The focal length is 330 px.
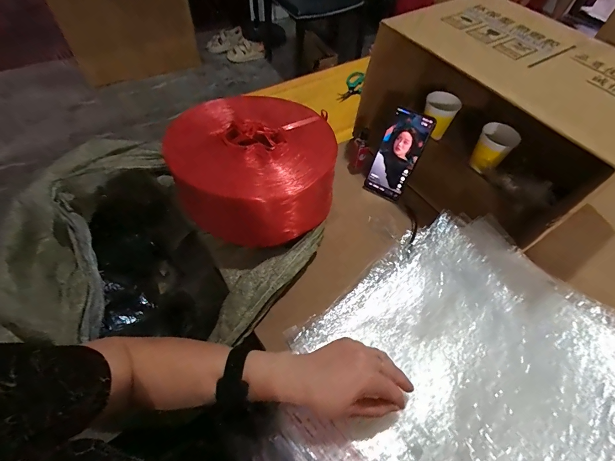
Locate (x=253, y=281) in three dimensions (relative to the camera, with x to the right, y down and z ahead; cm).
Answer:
(-8.2, 7.8, 50.3)

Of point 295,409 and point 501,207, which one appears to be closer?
point 295,409

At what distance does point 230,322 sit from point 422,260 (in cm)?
30.9

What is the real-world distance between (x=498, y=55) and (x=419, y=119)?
14.3 centimetres

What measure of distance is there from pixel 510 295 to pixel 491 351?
9.8cm

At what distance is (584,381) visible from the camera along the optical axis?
17.33 inches

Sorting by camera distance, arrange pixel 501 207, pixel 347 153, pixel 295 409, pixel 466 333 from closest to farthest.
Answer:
pixel 295 409
pixel 466 333
pixel 501 207
pixel 347 153

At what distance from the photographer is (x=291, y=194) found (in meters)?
0.478

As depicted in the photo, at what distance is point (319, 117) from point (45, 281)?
55.3cm

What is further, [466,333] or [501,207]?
[501,207]

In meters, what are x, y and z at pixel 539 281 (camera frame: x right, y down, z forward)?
(0.364, 0.080, 0.519)

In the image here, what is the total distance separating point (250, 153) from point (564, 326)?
53.1 cm

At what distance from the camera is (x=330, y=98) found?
864 mm

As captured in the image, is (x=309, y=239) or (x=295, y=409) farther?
(x=309, y=239)

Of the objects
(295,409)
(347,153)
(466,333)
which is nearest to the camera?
(295,409)

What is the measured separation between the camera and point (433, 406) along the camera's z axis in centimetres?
42.0

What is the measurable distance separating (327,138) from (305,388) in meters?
0.386

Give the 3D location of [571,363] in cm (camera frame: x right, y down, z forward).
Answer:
(36.3, 18.3, 45.4)

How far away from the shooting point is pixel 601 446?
0.400 metres

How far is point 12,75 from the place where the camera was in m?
1.297

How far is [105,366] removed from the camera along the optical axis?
0.330m

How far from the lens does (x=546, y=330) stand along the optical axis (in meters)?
0.479

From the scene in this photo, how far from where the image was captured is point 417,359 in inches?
17.83
